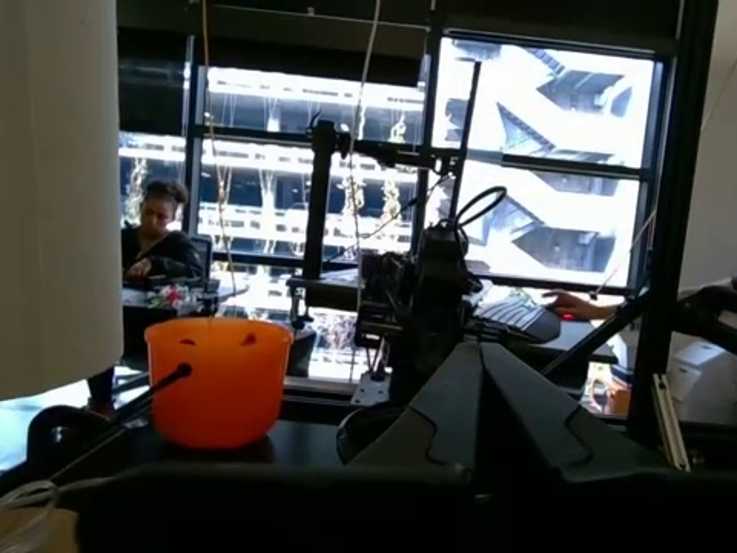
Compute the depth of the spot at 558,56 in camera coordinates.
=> 325.4 centimetres
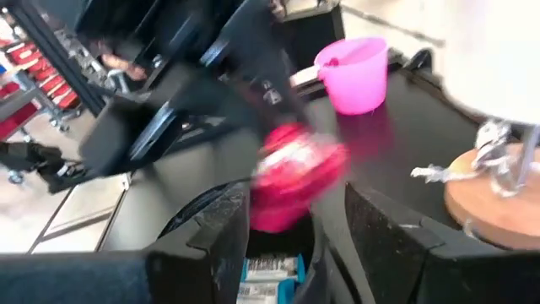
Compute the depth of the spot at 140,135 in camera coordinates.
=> 15.9 centimetres
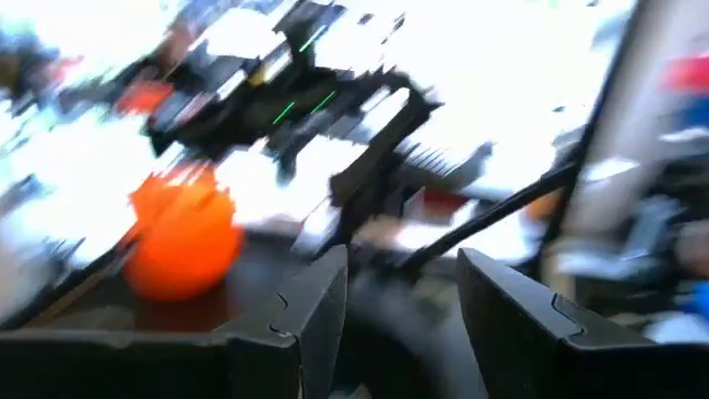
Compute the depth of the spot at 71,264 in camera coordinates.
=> 53.2 centimetres
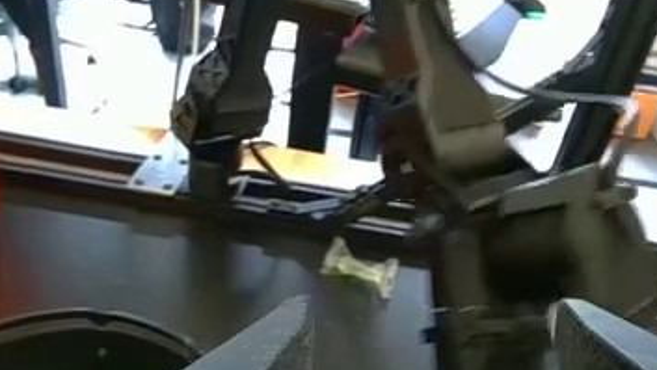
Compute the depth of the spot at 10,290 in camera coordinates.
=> 51.5 centimetres
